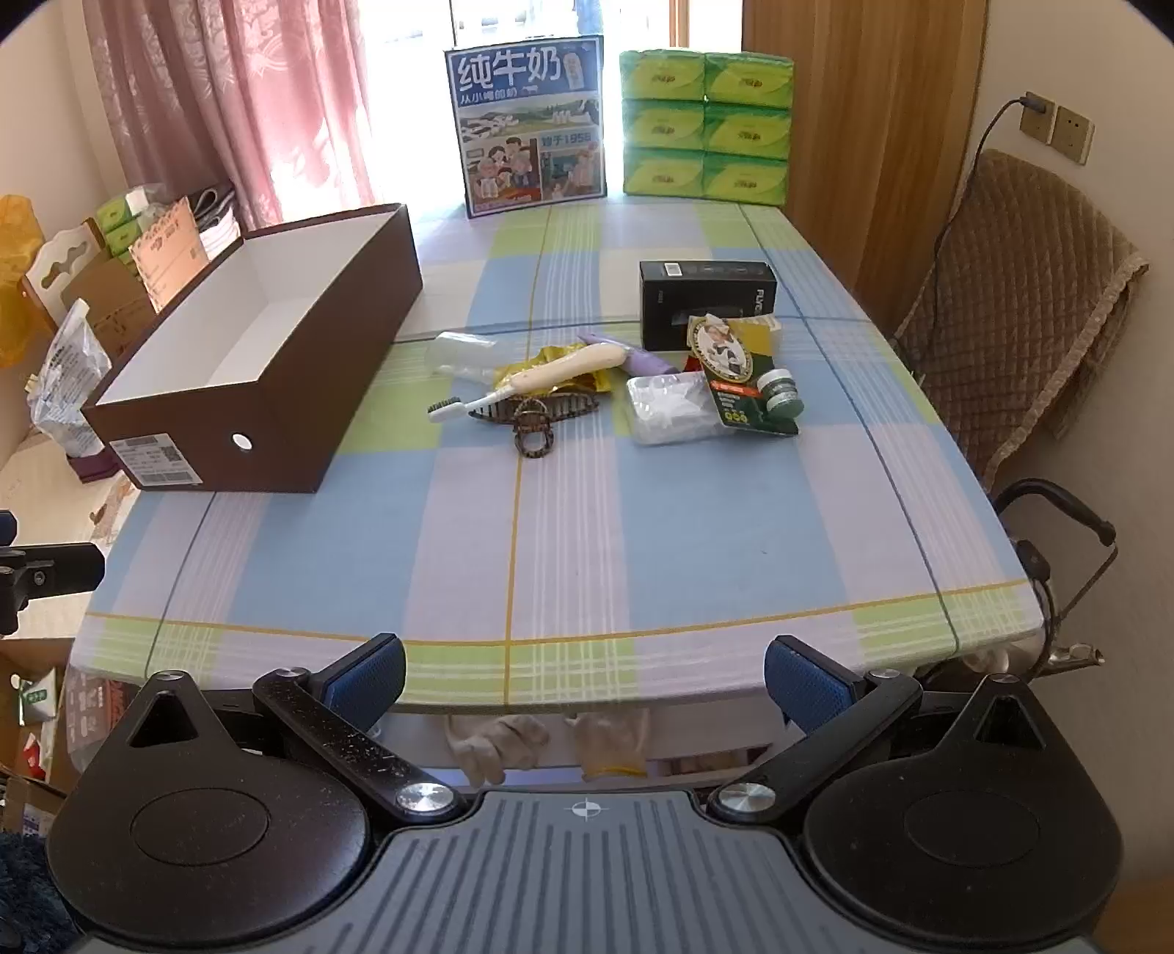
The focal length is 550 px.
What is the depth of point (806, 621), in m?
0.326
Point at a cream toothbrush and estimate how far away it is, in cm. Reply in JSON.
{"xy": [588, 359], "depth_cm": 45.1}
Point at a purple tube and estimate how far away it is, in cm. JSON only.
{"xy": [642, 362], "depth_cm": 45.7}
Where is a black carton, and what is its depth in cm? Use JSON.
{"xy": [674, 289], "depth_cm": 46.2}
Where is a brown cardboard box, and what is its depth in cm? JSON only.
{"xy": [234, 419], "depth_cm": 34.7}
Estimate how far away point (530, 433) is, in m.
0.434
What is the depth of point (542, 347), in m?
0.486
